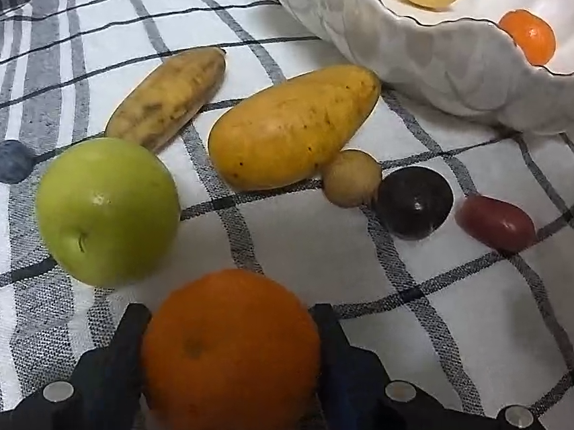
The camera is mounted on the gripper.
Which of the red fruit at <496, 223> or the banana at <167, 97> is the shorter distance from the camera?
red fruit
The mango at <292, 124> width? (Unit: m)
0.036
Which is farther out, the dark plum at <414, 199> or the green apple at <108, 209>?
dark plum
In terms of distance to the camera, which is greater: the blue berry at <9, 160> or the mango at <292, 124>?
blue berry
From where this photo was taken, how far away is the large orange at <230, 357>? (Unit: m)
0.087
